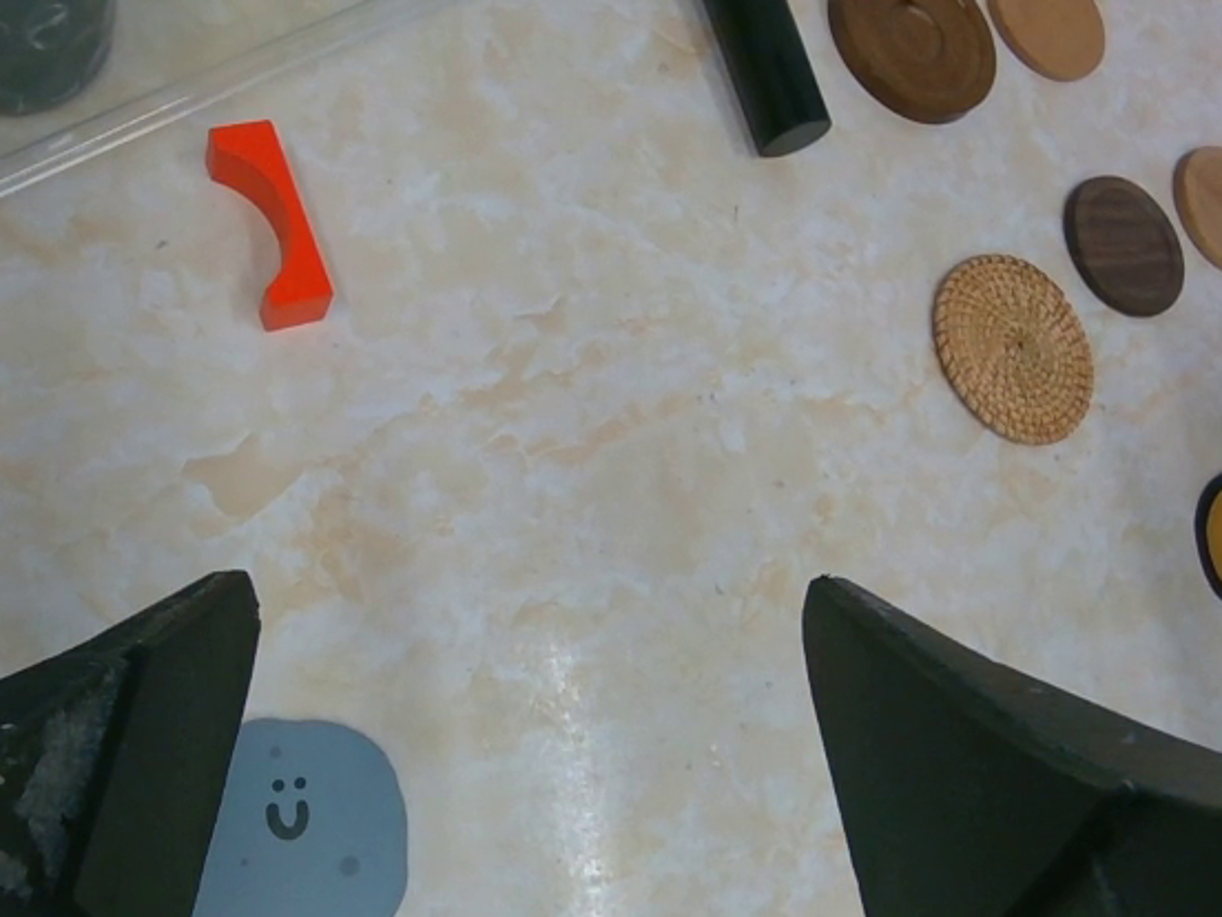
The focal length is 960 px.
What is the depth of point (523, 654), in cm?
37.8
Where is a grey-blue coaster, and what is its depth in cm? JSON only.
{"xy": [308, 856], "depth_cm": 33.2}
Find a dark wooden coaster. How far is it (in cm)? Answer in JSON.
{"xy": [1123, 240], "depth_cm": 56.0}
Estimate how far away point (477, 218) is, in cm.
41.8
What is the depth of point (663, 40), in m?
0.481
